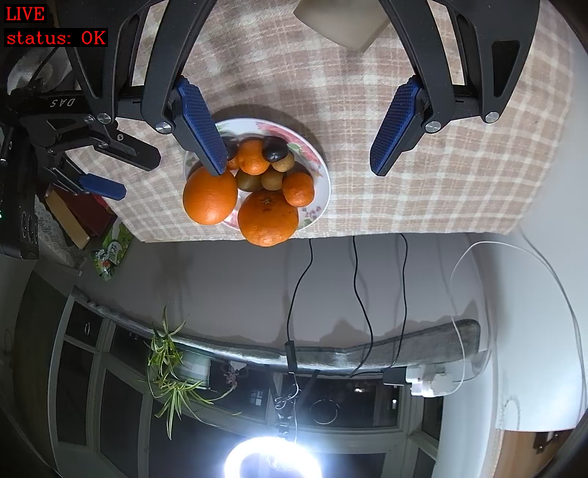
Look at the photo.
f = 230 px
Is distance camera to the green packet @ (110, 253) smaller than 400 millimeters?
no
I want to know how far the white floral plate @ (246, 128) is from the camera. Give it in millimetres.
201 millimeters
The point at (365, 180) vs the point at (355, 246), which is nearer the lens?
the point at (365, 180)
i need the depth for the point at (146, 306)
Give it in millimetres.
560 millimeters
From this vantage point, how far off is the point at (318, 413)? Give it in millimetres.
906 millimeters
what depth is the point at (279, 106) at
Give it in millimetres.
203 millimeters
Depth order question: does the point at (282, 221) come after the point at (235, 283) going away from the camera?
no
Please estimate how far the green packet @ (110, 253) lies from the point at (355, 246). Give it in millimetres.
867 millimeters
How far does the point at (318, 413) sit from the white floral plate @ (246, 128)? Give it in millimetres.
1271 millimeters
